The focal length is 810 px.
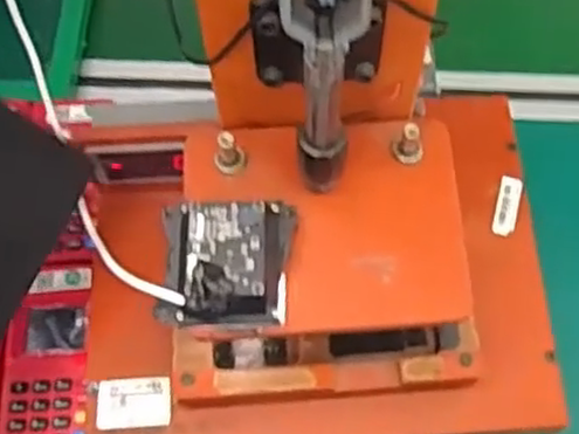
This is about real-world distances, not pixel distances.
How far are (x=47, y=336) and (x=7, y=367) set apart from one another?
2.9 cm

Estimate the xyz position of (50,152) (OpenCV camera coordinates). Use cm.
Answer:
(-12.1, -3.3, 42.0)

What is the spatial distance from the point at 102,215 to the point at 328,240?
174mm

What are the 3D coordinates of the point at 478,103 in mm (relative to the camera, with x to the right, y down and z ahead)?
(127, -76, 529)

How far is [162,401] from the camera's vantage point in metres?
0.462

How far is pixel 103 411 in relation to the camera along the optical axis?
0.456 meters

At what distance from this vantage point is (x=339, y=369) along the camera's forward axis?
1.443 ft

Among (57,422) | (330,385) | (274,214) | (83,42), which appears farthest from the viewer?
(83,42)

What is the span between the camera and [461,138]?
1.699 feet

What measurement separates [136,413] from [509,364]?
0.696 ft

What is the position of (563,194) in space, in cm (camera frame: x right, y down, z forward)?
(19.4, -1.6, 55.7)

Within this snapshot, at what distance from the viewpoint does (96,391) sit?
1.515 feet

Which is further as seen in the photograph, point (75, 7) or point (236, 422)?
point (75, 7)

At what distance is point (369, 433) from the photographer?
46.6 cm

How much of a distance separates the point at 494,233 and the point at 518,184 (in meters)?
0.038

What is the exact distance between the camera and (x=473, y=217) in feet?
1.633

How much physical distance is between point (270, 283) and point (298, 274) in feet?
0.072

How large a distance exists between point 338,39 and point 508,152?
0.255 metres

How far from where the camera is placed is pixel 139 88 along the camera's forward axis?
2.131 ft

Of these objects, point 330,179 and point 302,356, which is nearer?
point 330,179

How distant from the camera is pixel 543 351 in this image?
0.464m

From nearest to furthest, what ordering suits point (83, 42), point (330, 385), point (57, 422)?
1. point (330, 385)
2. point (57, 422)
3. point (83, 42)

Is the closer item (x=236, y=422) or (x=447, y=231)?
(x=447, y=231)
